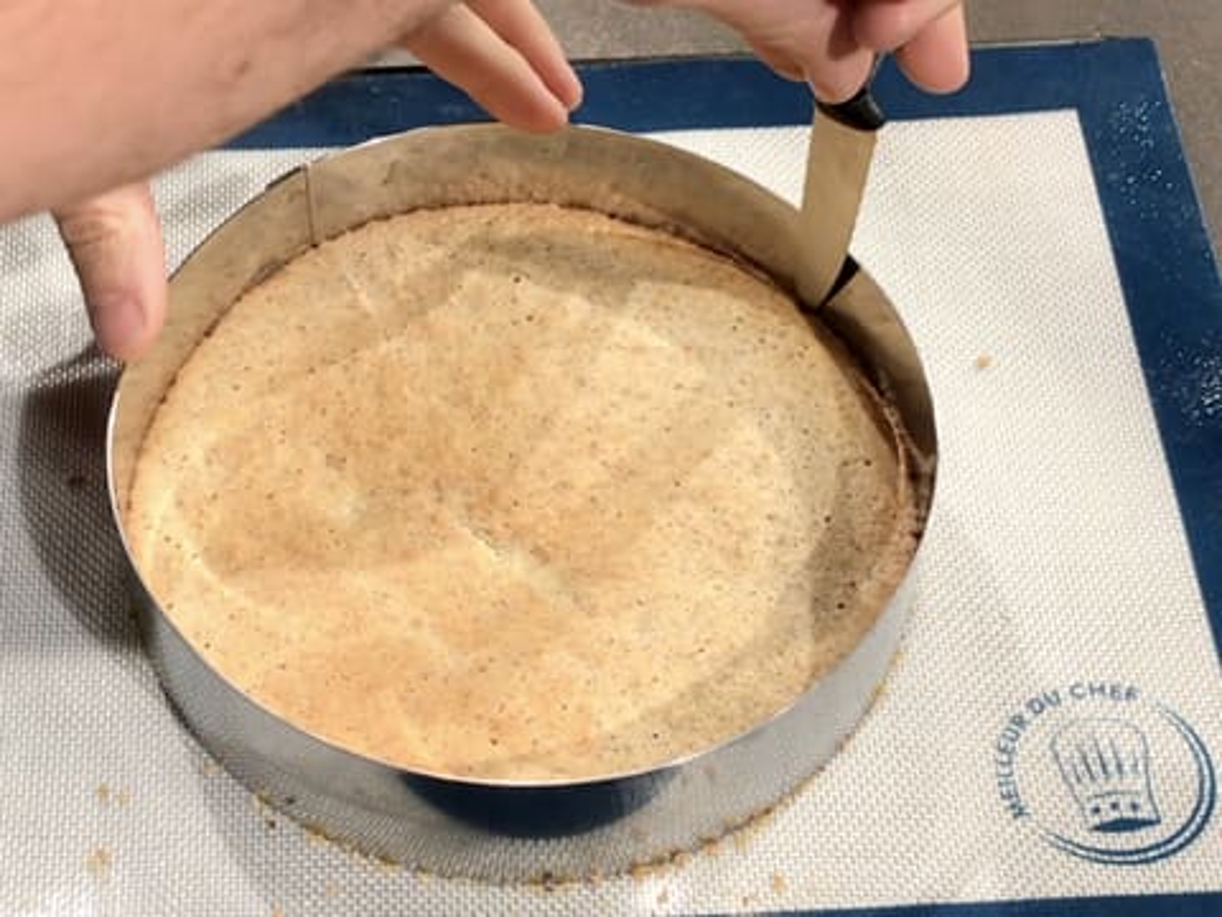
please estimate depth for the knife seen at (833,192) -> Its depth is about 72.7 cm.
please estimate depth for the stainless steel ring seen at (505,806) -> Its depth is about 64.9 cm.
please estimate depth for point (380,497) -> Its depth is about 72.5 cm.
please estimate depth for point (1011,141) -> Its depth is about 82.7 cm.
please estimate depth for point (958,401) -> Its depth is about 76.9 cm.
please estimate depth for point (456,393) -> Its depth is about 75.0 cm.
